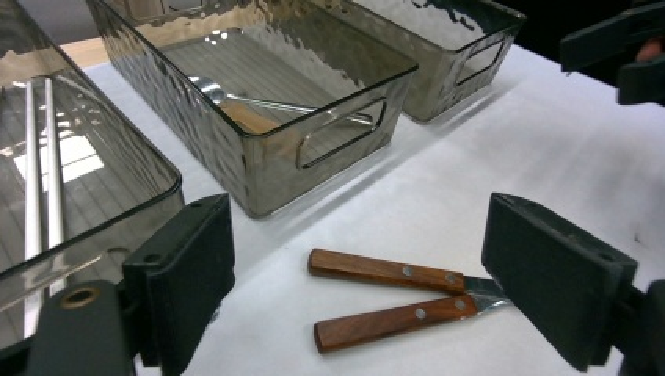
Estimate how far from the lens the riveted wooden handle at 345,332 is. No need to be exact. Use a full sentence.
The range from the camera to the riveted wooden handle at 345,332 is 18 cm.

